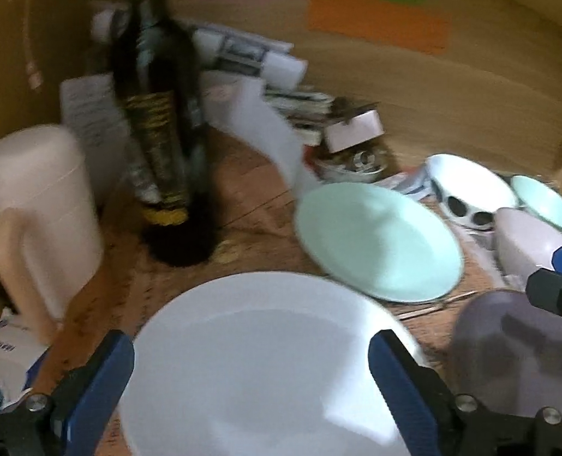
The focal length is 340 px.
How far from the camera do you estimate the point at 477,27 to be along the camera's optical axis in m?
0.370

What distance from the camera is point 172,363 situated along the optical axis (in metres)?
0.199

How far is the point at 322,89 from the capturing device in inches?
17.21

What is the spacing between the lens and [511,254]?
0.275 meters

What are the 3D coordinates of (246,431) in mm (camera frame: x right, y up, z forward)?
(-18, -122, 174)

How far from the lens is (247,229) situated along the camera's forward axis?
1.095ft

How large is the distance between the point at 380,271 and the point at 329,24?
1.050 ft

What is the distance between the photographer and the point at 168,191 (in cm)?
25.3

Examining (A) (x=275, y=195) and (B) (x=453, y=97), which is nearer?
(A) (x=275, y=195)

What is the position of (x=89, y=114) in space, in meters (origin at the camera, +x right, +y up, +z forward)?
(-0.175, 0.108, 0.261)

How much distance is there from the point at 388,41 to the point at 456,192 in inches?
9.44

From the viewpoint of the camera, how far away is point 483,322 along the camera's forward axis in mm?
240

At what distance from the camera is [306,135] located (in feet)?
1.198

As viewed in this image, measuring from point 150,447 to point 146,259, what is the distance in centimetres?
19.6

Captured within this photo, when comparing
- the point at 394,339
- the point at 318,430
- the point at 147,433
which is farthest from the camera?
the point at 318,430

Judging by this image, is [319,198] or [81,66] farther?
[319,198]

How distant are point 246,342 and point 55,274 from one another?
0.146m

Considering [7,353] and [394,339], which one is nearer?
[394,339]

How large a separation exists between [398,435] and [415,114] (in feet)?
1.432

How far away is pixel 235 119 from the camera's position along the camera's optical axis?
307mm

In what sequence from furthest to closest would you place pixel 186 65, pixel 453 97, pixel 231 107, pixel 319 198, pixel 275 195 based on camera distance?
pixel 453 97 > pixel 319 198 > pixel 275 195 > pixel 231 107 > pixel 186 65

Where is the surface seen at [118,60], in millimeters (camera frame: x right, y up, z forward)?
(-112, 121, 196)

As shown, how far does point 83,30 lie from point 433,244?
0.437 metres
